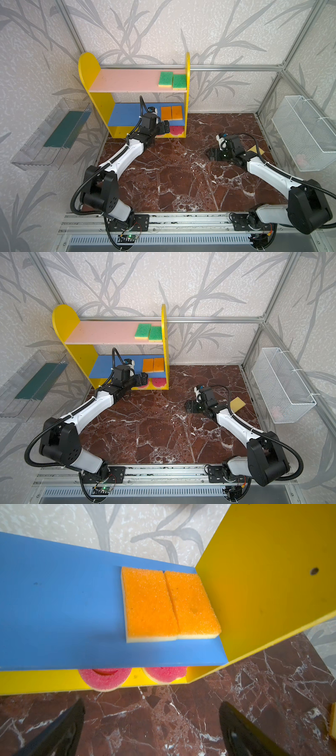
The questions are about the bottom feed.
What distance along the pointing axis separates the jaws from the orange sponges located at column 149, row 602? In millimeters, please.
136 mm

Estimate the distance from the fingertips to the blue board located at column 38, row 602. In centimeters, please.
18.7 cm

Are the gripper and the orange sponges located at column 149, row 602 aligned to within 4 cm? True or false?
True

